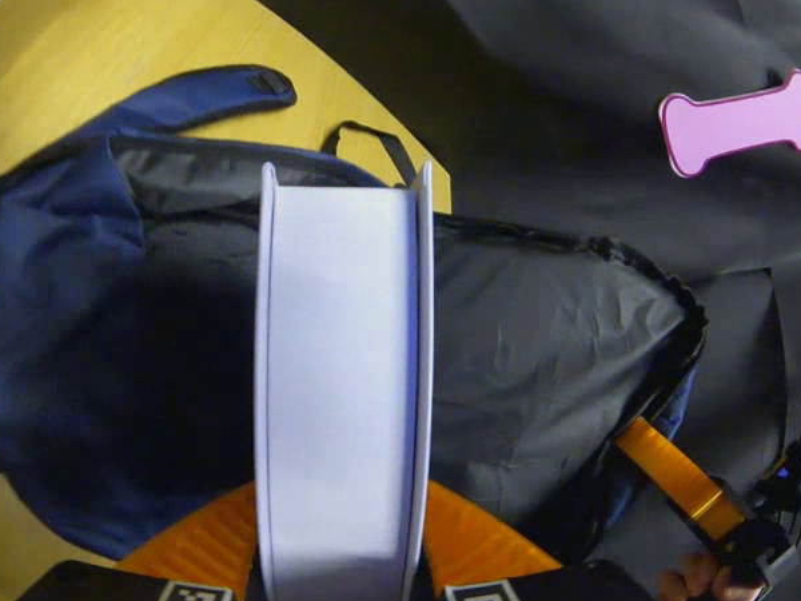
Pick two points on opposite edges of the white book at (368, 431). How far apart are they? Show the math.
True size ≈ 4.2 cm
Edges: (255, 431), (430, 431)
Apparent size = 430 - 255 = 175 px
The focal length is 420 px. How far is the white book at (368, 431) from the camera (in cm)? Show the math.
Depth = focal length * true size / apparent size = 420 * 4.2 / 175 = 10.1 cm
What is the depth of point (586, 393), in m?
0.196
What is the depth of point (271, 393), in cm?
9.6
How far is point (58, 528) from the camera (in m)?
0.148
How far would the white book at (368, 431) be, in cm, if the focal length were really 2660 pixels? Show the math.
Depth = focal length * true size / apparent size = 2660 * 4.2 / 175 = 63.8 cm
